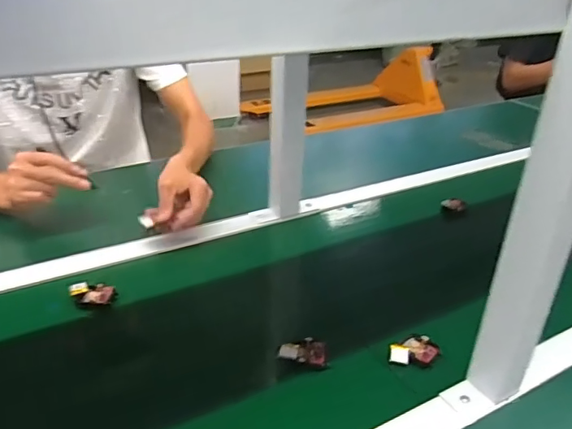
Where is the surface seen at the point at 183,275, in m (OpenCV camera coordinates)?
(-0.174, 0.104, 0.878)

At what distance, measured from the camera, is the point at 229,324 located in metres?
0.978

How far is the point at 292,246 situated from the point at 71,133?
48.1cm

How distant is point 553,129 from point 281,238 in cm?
51.8

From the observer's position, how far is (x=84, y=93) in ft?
3.167

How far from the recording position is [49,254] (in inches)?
32.50

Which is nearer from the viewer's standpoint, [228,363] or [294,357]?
[294,357]

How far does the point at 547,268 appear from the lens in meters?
0.451

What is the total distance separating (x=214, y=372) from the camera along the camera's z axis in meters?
0.984

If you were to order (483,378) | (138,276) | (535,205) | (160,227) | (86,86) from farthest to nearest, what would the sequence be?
1. (86,86)
2. (138,276)
3. (160,227)
4. (483,378)
5. (535,205)

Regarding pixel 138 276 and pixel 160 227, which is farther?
pixel 138 276

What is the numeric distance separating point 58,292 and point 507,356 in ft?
1.690

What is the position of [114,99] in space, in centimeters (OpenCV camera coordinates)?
(-33.1, -22.3, 100.3)

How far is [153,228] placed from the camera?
74.2 centimetres

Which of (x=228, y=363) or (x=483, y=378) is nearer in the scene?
(x=483, y=378)

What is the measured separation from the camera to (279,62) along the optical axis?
2.410 feet

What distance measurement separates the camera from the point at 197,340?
0.985 meters

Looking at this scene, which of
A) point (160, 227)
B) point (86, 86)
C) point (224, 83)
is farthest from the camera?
point (224, 83)

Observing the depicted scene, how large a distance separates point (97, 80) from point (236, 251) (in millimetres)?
425

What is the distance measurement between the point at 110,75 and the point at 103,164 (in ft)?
0.594

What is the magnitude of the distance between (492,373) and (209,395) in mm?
616

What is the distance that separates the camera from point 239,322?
975 millimetres

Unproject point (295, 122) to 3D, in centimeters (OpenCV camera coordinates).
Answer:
(1.4, -13.5, 75.6)
